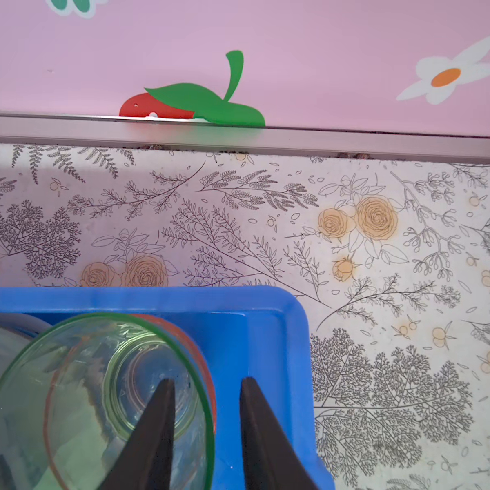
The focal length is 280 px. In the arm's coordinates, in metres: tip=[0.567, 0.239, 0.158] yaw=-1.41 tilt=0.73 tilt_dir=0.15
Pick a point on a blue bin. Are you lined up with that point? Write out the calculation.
Blue bin: pixel (272, 337)
Going straight down, the gripper lands at: (201, 349)
Offset right in the picture ≈ 0.039 m
Offset up in the picture ≈ 0.014 m
Picture right, in the arm's axes = (cos(yaw), sin(yaw)) = (cos(-1.41), sin(-1.41)) = (0.160, -0.987)
Picture up, in the arm's axes = (-sin(yaw), cos(yaw)) = (0.987, 0.160)
Move = offset right × picture right + offset up × picture up = 0.039 × (0.160, -0.987) + 0.014 × (0.987, 0.160) = (0.020, -0.036) m
Target = tip + move = (0.567, 0.239) + (0.020, -0.036) = (0.587, 0.203) m
Length of the move = √(0.020² + (-0.036)²) = 0.041 m
Lined up (within 0.02 m)? 0.041 ≥ 0.02, so no
